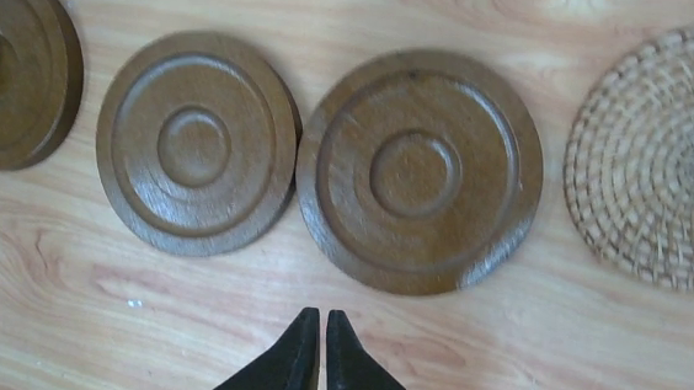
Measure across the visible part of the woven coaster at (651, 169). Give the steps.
Actual span ≈ 9.9 cm
Edges: (652, 41), (652, 282)
Span in the image = 282 - 41 = 241 px
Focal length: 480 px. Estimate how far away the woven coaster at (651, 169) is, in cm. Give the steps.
Distance from the camera = focal length · actual span / span in the image = 480 · 9.9 / 241 = 19.7 cm
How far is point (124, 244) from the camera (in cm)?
26.4
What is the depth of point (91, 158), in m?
0.262
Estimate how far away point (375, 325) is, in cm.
23.6
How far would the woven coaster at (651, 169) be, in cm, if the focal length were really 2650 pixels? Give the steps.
Distance from the camera = focal length · actual span / span in the image = 2650 · 9.9 / 241 = 108.9 cm
